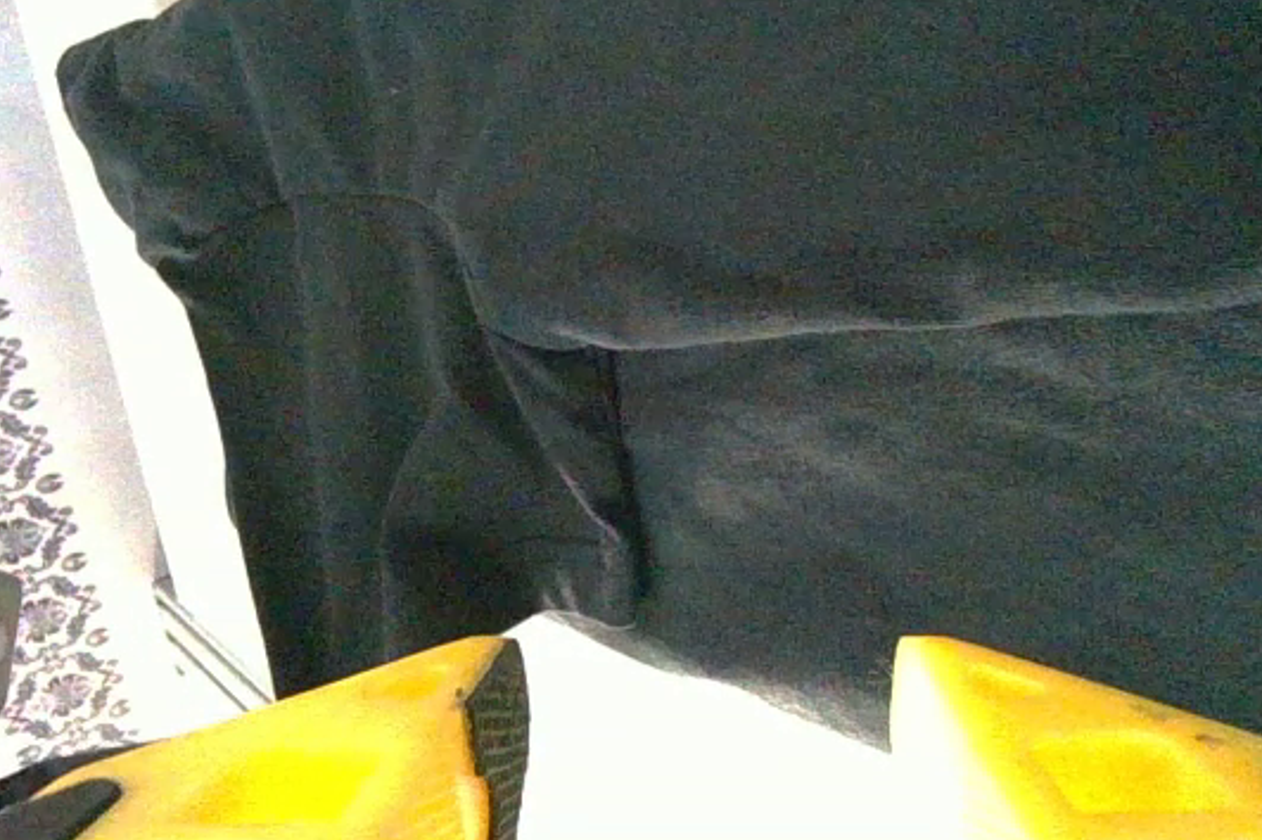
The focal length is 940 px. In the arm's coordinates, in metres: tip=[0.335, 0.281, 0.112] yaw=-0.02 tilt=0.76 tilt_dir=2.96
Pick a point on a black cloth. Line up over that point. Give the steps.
Black cloth: pixel (767, 214)
Going straight down, the gripper lands at: (1091, 395)
Gap right in the picture ≈ -0.069 m
Gap up in the picture ≈ 0.023 m
Picture right, in the arm's axes = (cos(yaw), sin(yaw)) = (cos(-0.02), sin(-0.02)) = (1.000, -0.020)
Picture up, in the arm's axes = (-sin(yaw), cos(yaw)) = (0.020, 1.000)
Move = gap right * picture right + gap up * picture up = -0.069 * (1.000, -0.020) + 0.023 * (0.020, 1.000) = (-0.069, 0.024) m
Target = tip + move = (0.335, 0.281) + (-0.069, 0.024) = (0.266, 0.305) m
Distance to move = sqrt((-0.069)^2 + 0.024^2) = 0.073 m
Lined up already (within 0.02 m)? 0.073 >= 0.02, so no
